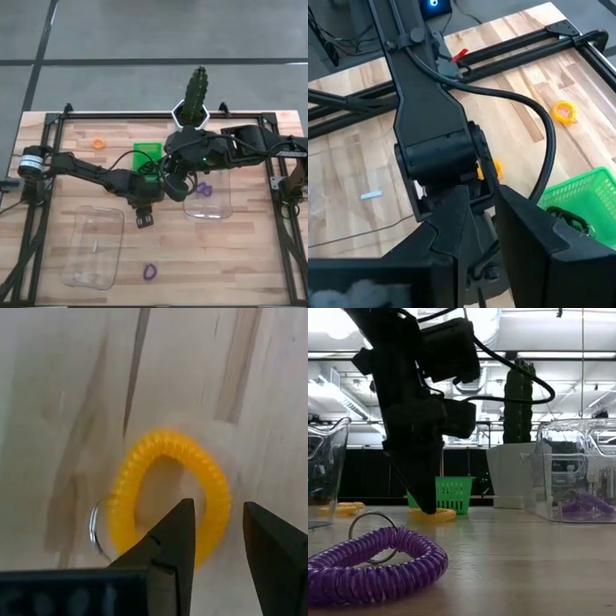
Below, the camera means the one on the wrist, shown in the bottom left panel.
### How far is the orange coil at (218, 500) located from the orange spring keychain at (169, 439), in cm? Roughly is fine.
3cm

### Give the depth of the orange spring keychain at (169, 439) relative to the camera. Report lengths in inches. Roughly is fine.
4in

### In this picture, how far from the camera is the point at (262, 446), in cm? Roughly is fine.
12cm

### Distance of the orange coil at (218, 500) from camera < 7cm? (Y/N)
N

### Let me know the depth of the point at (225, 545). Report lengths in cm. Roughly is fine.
12cm

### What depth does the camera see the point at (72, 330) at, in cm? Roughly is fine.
12cm

